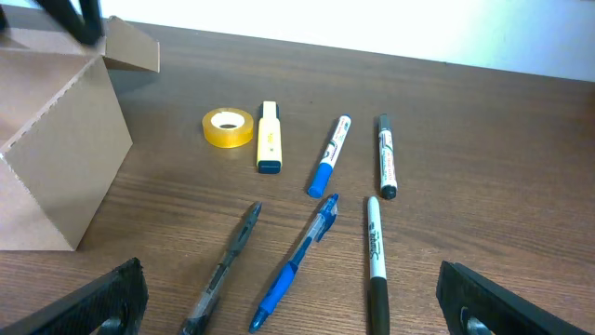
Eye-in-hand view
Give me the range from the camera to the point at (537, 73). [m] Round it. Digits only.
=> 0.58
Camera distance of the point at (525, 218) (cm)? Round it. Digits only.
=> 30
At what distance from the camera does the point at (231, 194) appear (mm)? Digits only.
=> 290
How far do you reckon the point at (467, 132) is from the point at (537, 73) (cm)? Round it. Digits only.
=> 32
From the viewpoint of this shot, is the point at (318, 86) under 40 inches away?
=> yes
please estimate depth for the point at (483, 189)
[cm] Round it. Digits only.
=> 33
